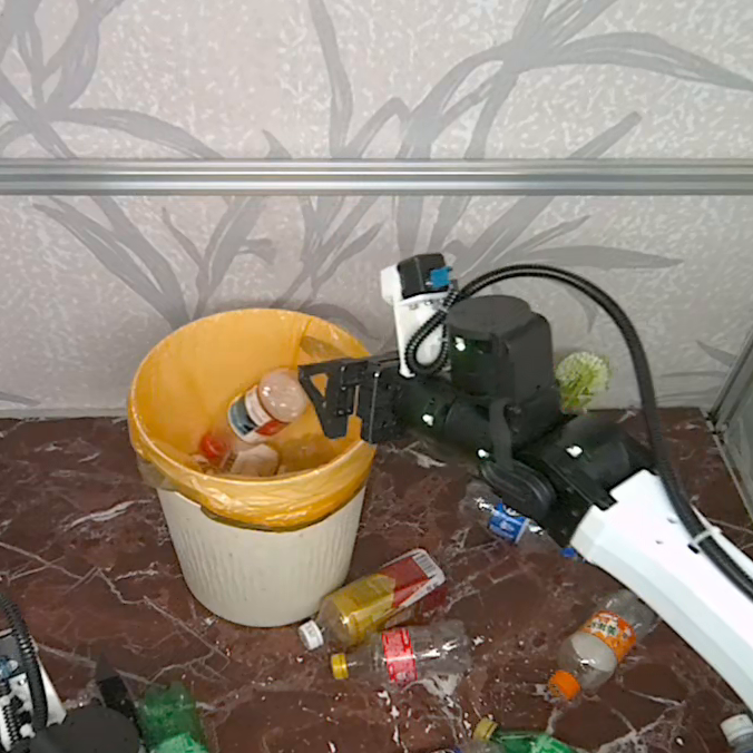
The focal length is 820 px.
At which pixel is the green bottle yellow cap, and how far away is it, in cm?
(169, 712), 87.6 cm
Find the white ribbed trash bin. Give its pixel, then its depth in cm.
(241, 574), 90.3 cm
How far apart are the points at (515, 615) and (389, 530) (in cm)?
19.6
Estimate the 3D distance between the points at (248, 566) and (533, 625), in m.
0.373
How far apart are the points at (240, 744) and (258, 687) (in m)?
0.070
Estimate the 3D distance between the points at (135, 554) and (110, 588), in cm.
5.8
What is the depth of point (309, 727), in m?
0.926
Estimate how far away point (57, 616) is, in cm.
101.7
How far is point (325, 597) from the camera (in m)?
0.981
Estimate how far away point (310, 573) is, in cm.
92.5
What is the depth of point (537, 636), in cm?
99.7
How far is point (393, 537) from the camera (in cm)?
109.2
